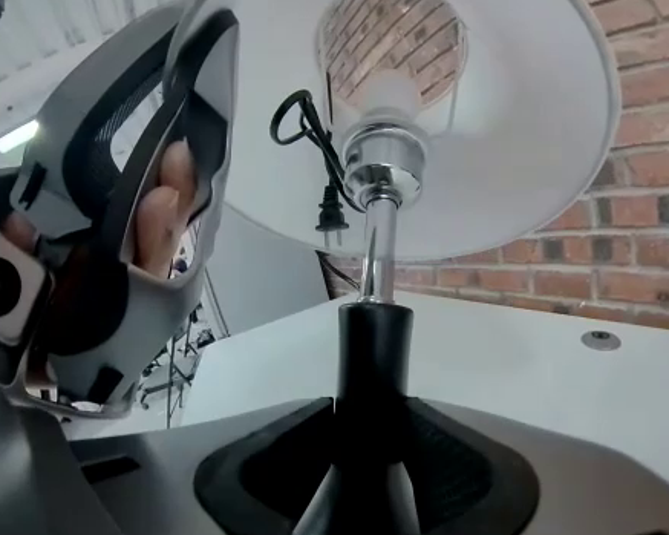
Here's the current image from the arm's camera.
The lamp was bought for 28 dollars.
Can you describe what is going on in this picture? A gripper is holding a lamp by its stem, with the view looking up into the pale shade and its bulb. Behind it are a white surface and a brick wall. On the left, a person's fingers are visible through the handle of a grey and black device.
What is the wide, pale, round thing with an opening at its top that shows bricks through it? A lampshade
How much is the distance from the spot at (542, 287) to the chrome socket at (378, 183), in mm? 417 mm.
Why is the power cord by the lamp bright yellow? The power cord is not yellow; it is black.
what is distance of the chrome socket at (378, 183) to the camera
Answer in mm. 113 mm.
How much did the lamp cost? The lamp cost 28 dollars.
